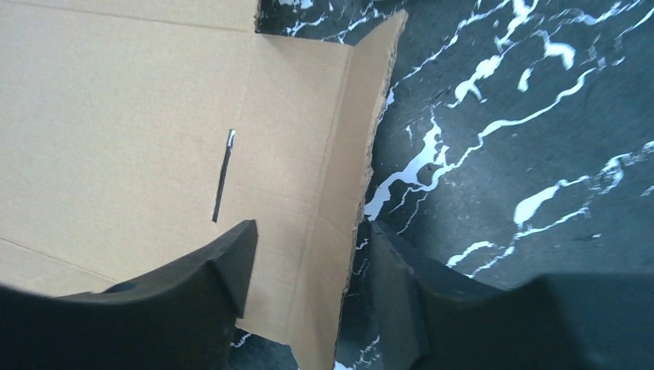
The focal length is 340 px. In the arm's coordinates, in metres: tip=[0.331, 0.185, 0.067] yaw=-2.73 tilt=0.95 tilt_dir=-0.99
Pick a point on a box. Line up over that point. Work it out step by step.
Box: pixel (148, 89)
Spot straight below the gripper: (327, 224)
Error right in the picture ≈ -0.125 m
Error up in the picture ≈ 0.091 m
Picture right, in the arm's axes = (cos(yaw), sin(yaw)) = (cos(-2.73), sin(-2.73)) = (-0.916, -0.400)
Picture up, in the arm's axes = (-sin(yaw), cos(yaw)) = (0.400, -0.916)
Move = error right × picture right + error up × picture up = -0.125 × (-0.916, -0.400) + 0.091 × (0.400, -0.916) = (0.151, -0.033) m
New position = tip + move = (0.331, 0.185) + (0.151, -0.033) = (0.482, 0.152) m
Distance to move = √(0.151² + (-0.033)²) = 0.155 m
Lined up before moving (within 0.02 m)? 0.155 ≥ 0.02, so no
